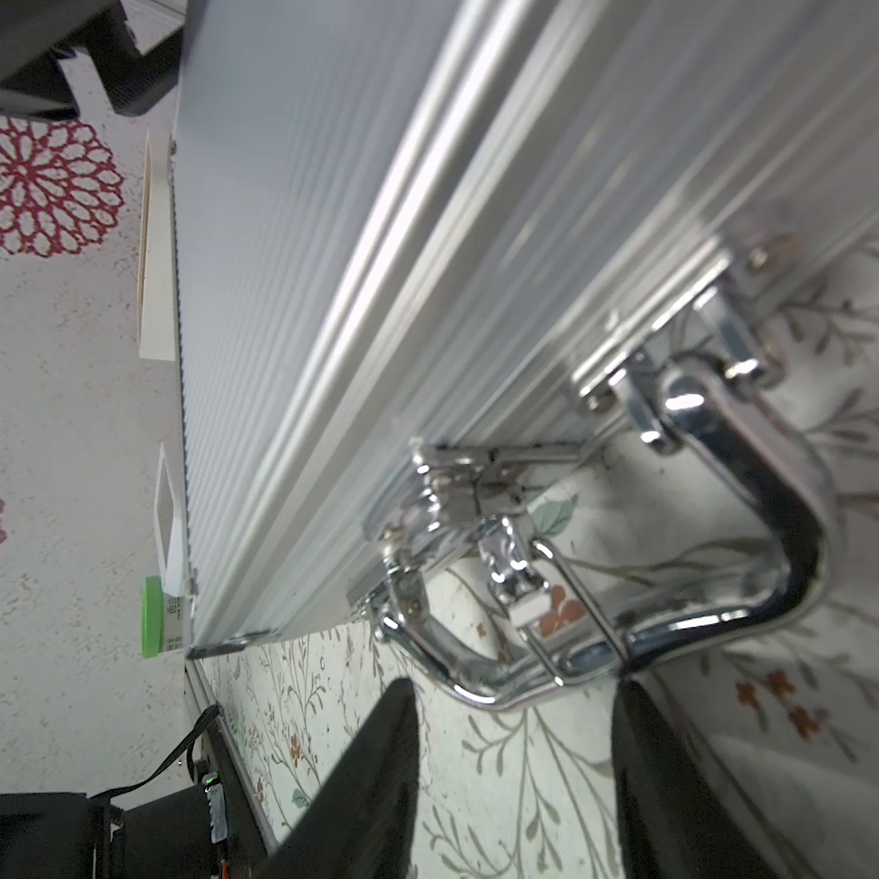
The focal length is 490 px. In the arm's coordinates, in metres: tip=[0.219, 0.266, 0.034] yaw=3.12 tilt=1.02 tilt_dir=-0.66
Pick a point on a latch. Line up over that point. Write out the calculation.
Latch: pixel (502, 563)
Spot straight below the gripper: (564, 695)
Offset right in the picture ≈ -0.001 m
Offset up in the picture ≈ 0.027 m
Picture right, in the arm's axes = (cos(yaw), sin(yaw)) = (cos(3.12), sin(3.12)) = (-1.000, 0.022)
Picture up, in the arm's axes = (-sin(yaw), cos(yaw)) = (-0.022, -1.000)
Move = offset right × picture right + offset up × picture up = -0.001 × (-1.000, 0.022) + 0.027 × (-0.022, -1.000) = (0.000, -0.027) m
Goal = tip + move = (0.219, 0.266) + (0.000, -0.027) = (0.219, 0.239) m
Distance to move = √(0.000² + (-0.027)²) = 0.027 m
Already lined up (within 0.02 m)? 0.027 ≥ 0.02, so no
